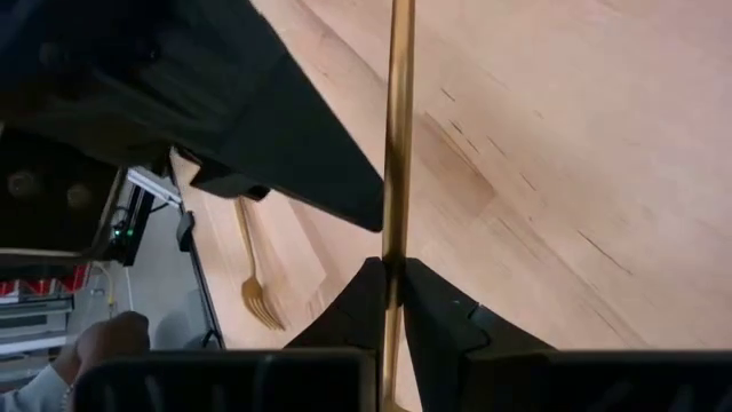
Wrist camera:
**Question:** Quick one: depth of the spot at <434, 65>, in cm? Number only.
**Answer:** 22.6

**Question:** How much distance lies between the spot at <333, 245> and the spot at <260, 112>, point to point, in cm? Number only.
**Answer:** 20.7

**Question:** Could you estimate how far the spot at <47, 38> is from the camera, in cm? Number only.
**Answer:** 7.3

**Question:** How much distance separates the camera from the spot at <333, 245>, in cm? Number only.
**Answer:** 28.4

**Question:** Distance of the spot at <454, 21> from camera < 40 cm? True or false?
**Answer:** true

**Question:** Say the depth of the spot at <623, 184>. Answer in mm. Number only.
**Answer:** 150

